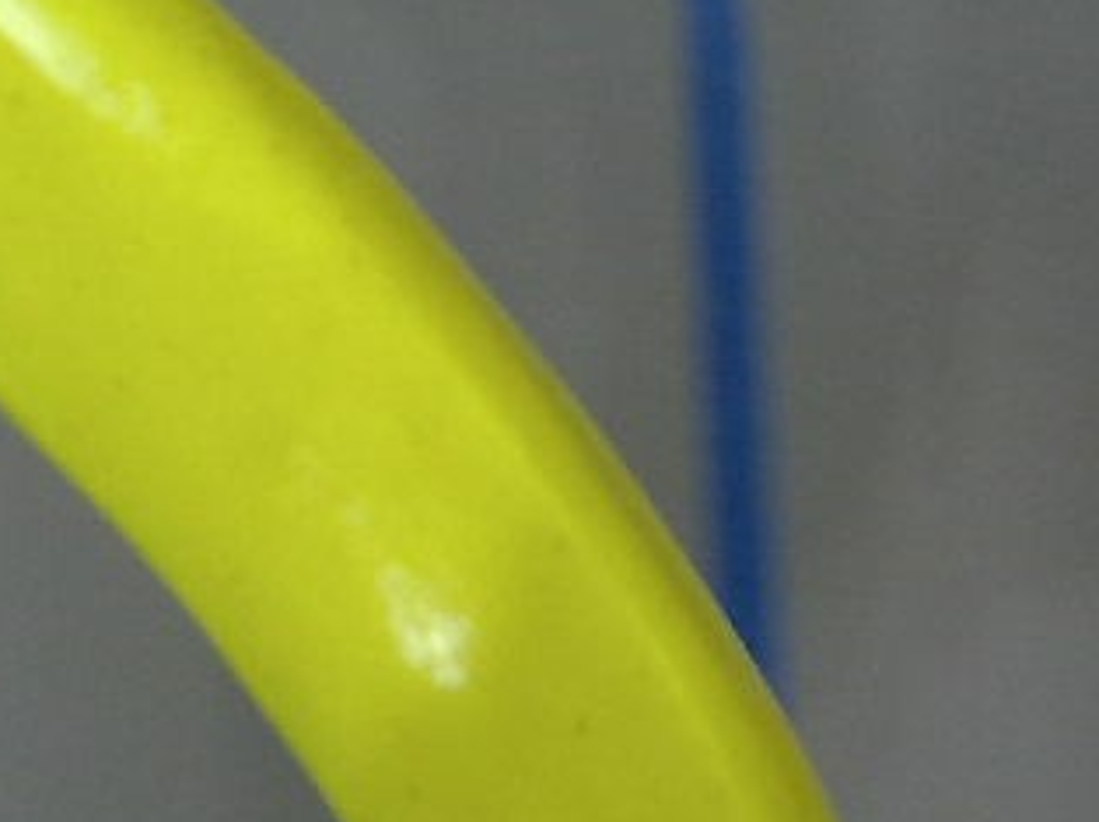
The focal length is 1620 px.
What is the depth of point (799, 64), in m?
0.238
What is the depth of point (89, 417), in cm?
12.6
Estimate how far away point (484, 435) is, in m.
0.123
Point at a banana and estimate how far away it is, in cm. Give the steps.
Position in the image: (103, 197)
Opposite edges: (121, 527), (457, 264)
Apparent size = sqrt((457 - 121)^2 + (527 - 264)^2) = 427 px
Actual size: about 3.4 cm
Depth = focal length * actual size / apparent size = 1620 * 3.4 / 427 = 12.9 cm
